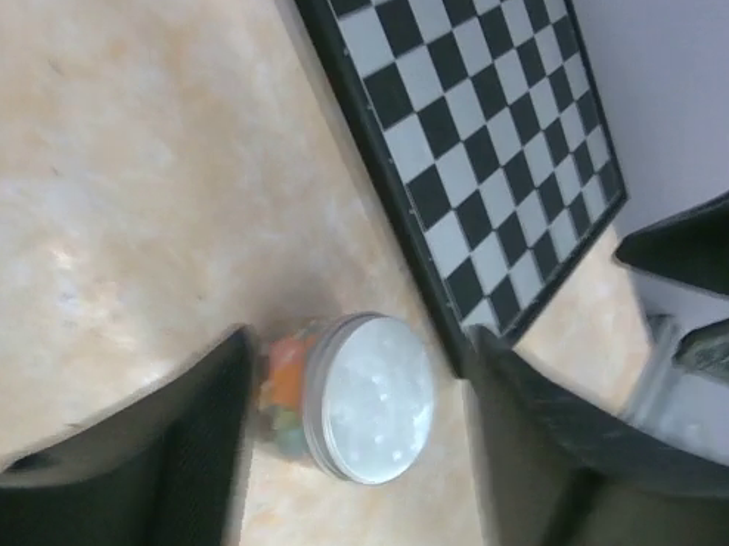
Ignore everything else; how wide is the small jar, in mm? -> 91 mm
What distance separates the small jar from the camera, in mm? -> 299 mm
